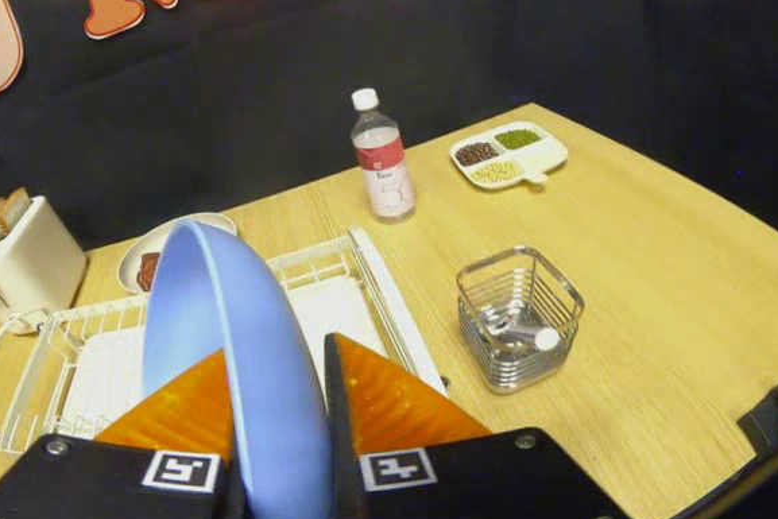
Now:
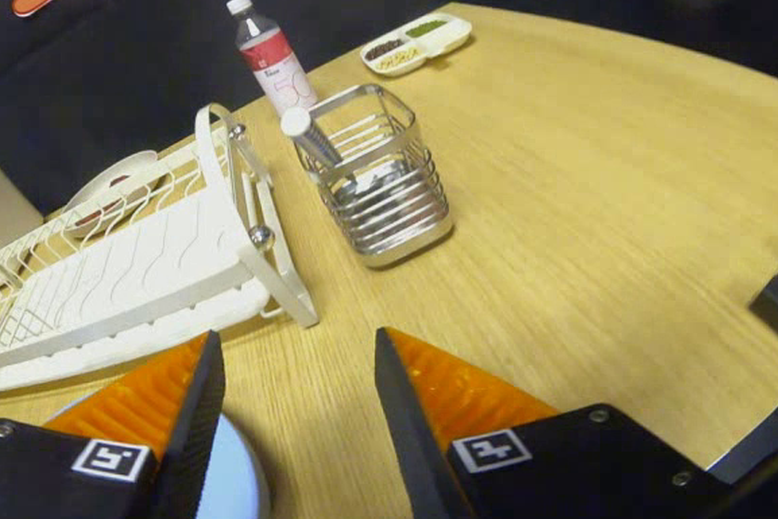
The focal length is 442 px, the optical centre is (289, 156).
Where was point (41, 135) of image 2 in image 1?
[91, 166]
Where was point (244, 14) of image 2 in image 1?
[367, 110]
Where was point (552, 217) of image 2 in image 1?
[629, 359]
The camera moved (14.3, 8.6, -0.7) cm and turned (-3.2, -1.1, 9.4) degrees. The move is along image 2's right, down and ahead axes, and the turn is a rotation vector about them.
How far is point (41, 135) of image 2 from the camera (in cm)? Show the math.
Same point in image 1: (91, 166)
Lens distortion: too large to triangulate
Estimated depth: about 80.3 cm
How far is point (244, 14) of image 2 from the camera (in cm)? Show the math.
Same point in image 1: (367, 110)
Lens distortion: too large to triangulate
Estimated depth: about 51.4 cm
